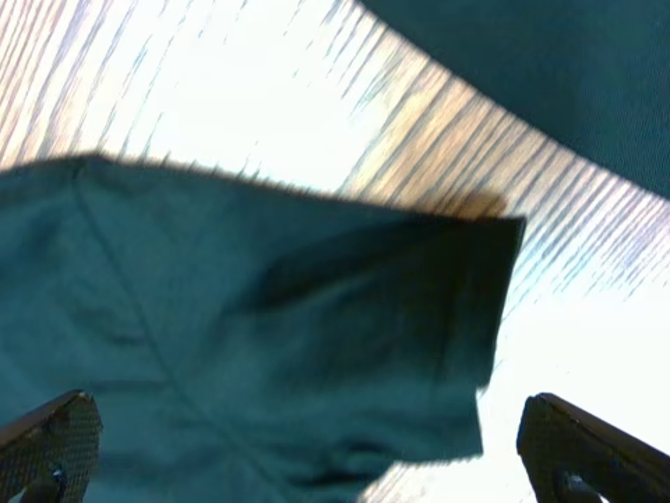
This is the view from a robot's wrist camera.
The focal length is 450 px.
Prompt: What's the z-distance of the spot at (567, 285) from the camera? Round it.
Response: Around 19cm.

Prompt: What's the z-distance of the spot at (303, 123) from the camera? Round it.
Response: Around 18cm.

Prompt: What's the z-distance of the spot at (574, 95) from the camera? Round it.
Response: Around 17cm.

